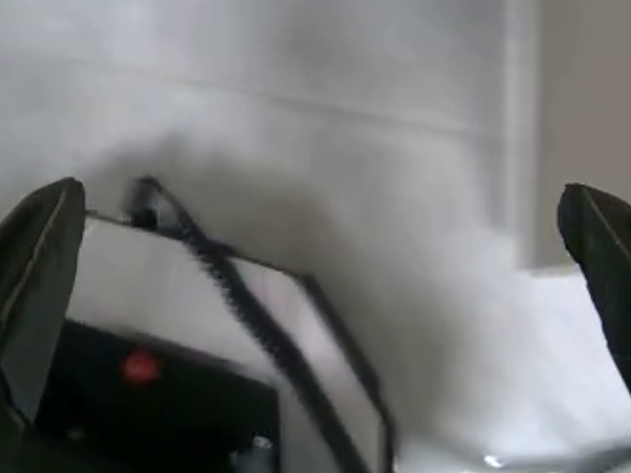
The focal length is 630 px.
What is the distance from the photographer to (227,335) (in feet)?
1.692

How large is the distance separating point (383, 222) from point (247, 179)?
0.180m

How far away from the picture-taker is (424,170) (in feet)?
2.462

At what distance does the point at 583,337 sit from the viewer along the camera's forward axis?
2.328 feet

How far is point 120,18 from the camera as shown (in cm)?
84.9

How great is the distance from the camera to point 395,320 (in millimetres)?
747

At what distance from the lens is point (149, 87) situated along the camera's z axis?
834 millimetres

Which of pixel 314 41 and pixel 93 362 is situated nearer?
pixel 93 362

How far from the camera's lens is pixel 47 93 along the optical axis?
865mm

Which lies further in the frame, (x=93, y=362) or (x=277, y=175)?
(x=277, y=175)

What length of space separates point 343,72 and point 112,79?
31.9cm

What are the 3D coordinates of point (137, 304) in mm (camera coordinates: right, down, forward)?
(-152, 58, 533)

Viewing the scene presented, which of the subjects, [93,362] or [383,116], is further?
[383,116]

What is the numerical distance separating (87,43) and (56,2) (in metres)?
0.082

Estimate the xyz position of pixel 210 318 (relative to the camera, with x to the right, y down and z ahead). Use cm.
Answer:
(-8.7, 6.7, 52.0)

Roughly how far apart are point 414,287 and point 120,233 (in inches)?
13.84

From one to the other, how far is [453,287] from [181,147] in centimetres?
38.4

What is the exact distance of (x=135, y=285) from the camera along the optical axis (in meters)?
0.534

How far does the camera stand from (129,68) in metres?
0.842

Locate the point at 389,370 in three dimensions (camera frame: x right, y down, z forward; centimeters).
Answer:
(8.4, 15.4, 74.2)

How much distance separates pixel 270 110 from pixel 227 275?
13.66 inches
